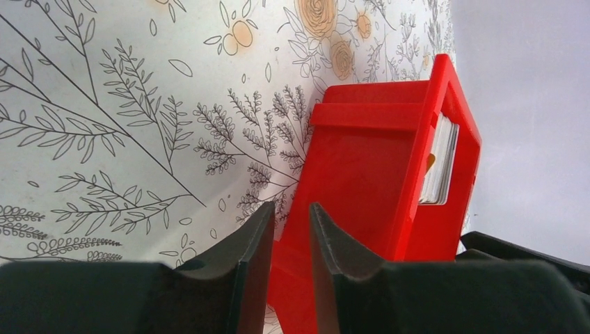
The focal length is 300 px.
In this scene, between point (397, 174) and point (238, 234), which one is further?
point (397, 174)

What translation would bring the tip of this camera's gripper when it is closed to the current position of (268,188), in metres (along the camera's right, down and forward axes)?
(-0.015, -0.008, 0.029)

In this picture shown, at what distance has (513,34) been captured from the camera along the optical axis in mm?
368

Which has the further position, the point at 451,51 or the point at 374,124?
the point at 451,51

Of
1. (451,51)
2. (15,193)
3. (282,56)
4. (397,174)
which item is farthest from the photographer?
(451,51)

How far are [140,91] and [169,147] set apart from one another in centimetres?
2.6

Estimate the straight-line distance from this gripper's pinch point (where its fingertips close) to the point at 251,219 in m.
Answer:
0.036

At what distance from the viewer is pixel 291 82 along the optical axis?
0.587ft

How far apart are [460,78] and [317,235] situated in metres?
0.433

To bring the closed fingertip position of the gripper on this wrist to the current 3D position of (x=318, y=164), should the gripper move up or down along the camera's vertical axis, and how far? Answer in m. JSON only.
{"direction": "up", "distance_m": 0.022}

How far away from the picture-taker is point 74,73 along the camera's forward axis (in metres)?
0.102

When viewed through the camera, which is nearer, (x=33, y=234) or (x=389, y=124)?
(x=33, y=234)

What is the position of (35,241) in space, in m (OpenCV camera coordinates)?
(-0.090, 0.025, 0.101)

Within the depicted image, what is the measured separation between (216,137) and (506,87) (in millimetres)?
439

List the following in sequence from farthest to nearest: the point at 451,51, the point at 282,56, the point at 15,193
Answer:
the point at 451,51 → the point at 282,56 → the point at 15,193

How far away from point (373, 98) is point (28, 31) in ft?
0.498

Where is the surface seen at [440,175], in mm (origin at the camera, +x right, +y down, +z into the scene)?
(89, 3, 184)

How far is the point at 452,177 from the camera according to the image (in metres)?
0.231

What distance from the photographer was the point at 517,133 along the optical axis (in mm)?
452

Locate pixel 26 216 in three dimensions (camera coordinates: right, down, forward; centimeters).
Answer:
(-9.0, 1.5, 9.9)

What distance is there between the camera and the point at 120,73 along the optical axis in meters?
0.113

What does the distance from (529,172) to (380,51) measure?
1.316ft

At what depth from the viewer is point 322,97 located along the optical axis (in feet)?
0.667

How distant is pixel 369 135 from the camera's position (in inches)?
6.54

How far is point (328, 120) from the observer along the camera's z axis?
7.34 inches

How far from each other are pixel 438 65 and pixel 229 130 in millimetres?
109

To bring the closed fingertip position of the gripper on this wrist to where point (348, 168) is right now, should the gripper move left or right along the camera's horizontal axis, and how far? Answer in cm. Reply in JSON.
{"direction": "right", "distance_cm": 3.2}
